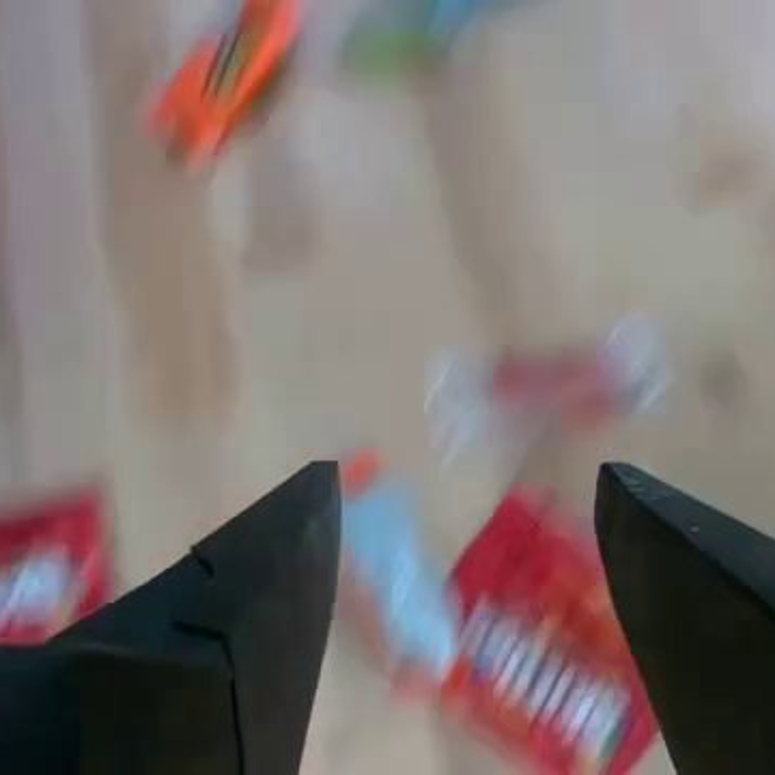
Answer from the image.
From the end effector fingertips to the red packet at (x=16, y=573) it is 20.9 centimetres.
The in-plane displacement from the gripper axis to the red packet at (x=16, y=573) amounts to 15.3 centimetres left and 9.2 centimetres down.
